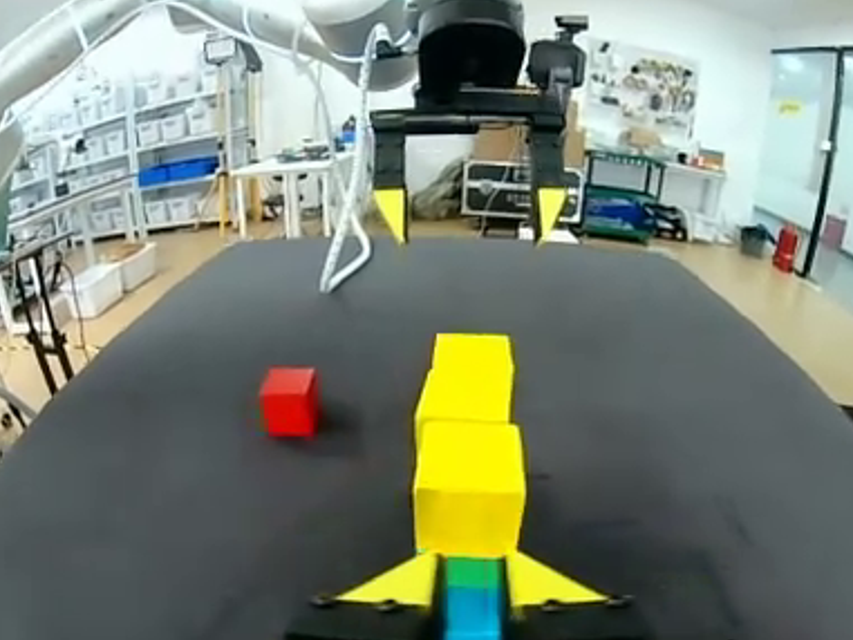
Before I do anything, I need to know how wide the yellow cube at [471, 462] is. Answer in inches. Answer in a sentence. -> The breadth of the yellow cube at [471, 462] is about 1.1 inches.
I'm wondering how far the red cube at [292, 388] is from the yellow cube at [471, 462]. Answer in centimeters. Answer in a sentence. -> The straight-line distance between the yellow cube at [471, 462] and the red cube at [292, 388] is 17.8 centimeters.
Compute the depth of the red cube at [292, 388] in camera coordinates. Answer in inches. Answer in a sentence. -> Along the camera's viewing axis, the red cube at [292, 388] is 10.3 inches out.
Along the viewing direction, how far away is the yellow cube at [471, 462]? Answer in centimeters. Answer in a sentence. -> The distance from the camera to the yellow cube at [471, 462] is 12.5 centimeters.
